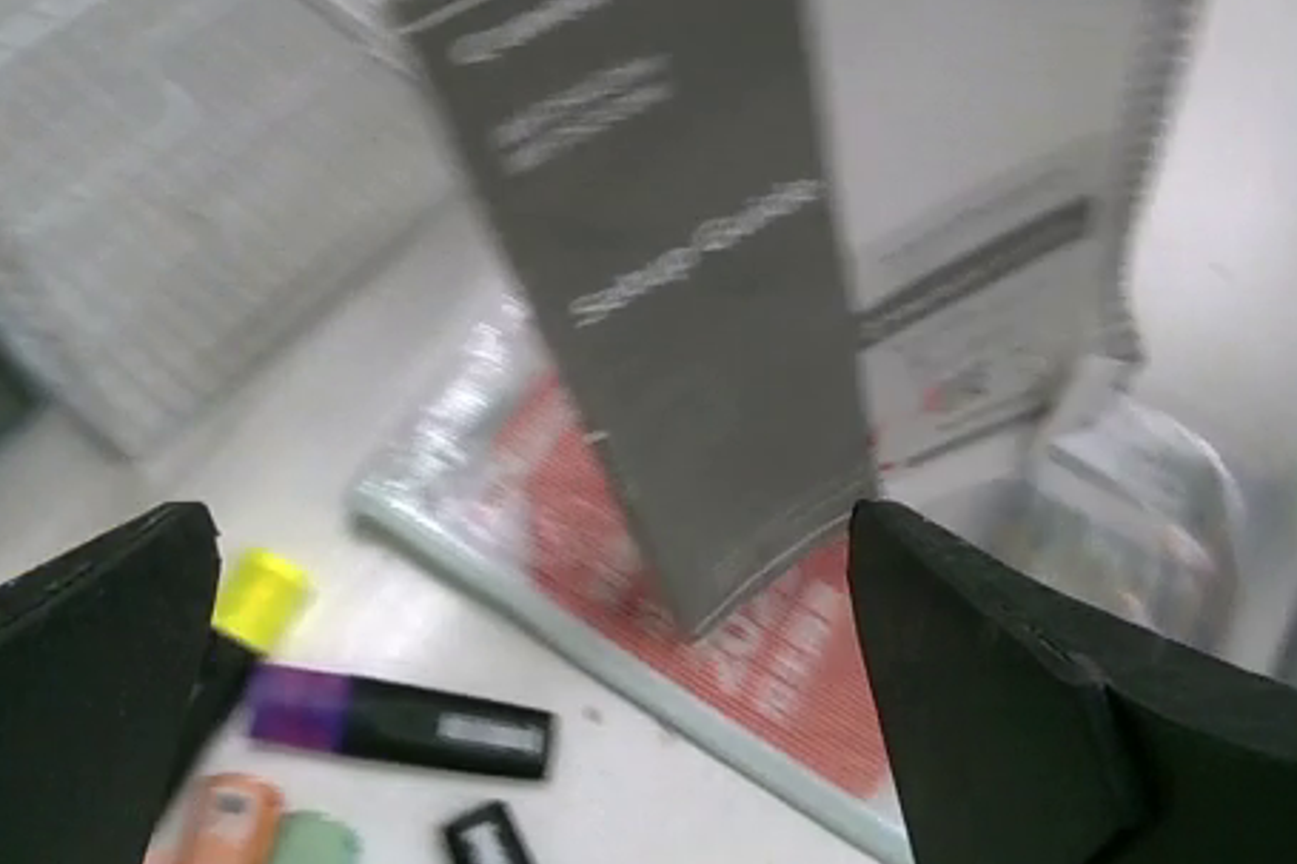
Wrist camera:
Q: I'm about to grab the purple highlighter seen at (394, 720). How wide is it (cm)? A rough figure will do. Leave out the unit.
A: 3
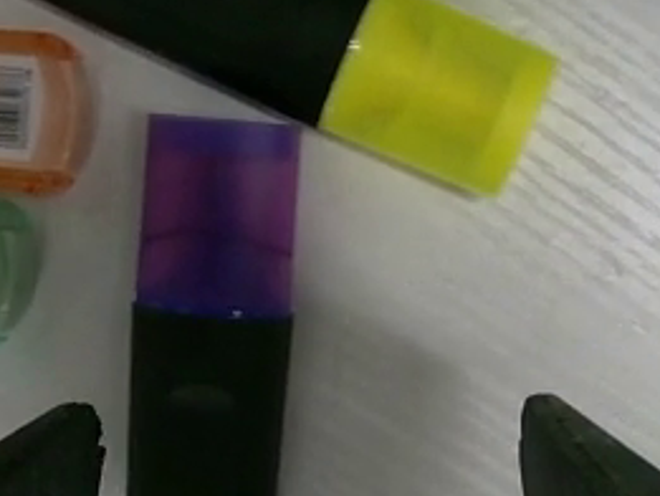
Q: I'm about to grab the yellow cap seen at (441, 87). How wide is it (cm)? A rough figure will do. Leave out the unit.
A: 3
